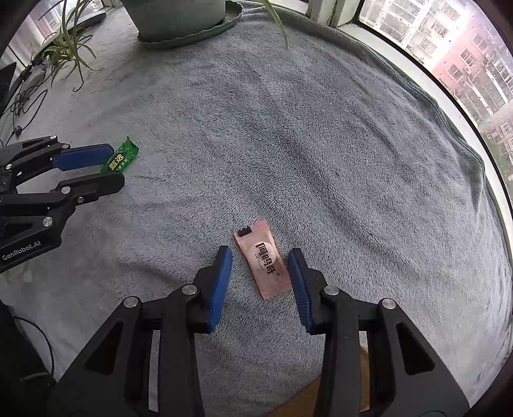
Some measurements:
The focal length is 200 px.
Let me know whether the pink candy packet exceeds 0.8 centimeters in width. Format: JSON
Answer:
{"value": true}
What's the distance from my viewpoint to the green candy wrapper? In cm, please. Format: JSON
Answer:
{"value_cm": 13.7}
